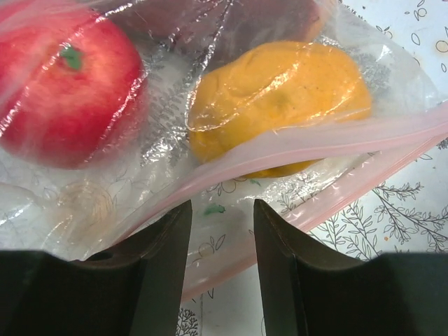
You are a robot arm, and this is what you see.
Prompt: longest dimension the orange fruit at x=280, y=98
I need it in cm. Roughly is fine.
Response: 9

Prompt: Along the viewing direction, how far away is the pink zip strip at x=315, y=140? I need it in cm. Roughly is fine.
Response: 13

